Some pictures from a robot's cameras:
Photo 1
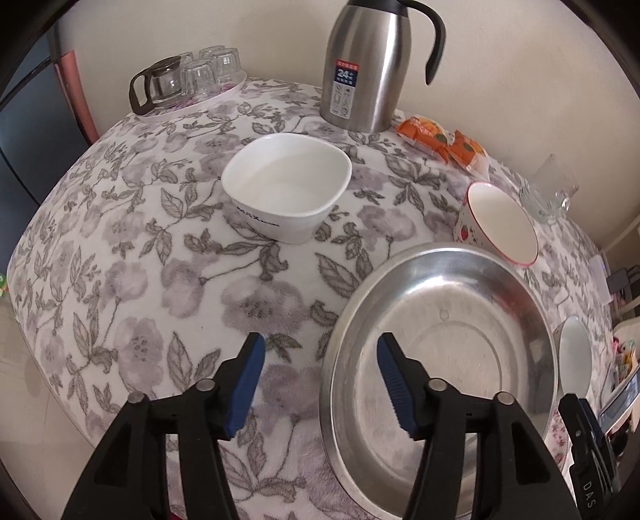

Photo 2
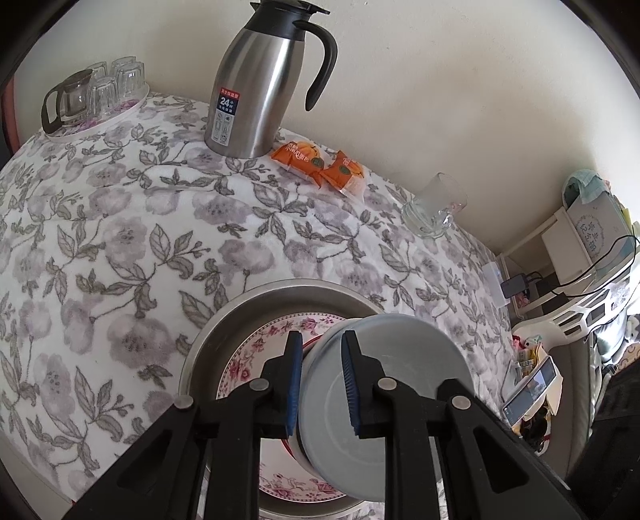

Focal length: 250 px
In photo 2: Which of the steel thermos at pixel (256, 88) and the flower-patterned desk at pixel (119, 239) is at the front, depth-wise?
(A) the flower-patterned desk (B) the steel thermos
A
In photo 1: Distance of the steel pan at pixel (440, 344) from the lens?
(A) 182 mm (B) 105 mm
A
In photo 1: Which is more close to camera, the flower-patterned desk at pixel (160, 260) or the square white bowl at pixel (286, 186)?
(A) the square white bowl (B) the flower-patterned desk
B
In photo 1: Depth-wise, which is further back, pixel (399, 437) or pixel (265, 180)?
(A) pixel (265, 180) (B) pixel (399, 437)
A
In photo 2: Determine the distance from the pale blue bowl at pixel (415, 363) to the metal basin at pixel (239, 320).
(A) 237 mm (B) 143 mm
B
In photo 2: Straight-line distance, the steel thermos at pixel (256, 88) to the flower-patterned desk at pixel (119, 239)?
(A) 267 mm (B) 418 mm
A
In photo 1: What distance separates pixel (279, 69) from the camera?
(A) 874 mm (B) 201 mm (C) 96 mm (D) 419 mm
D
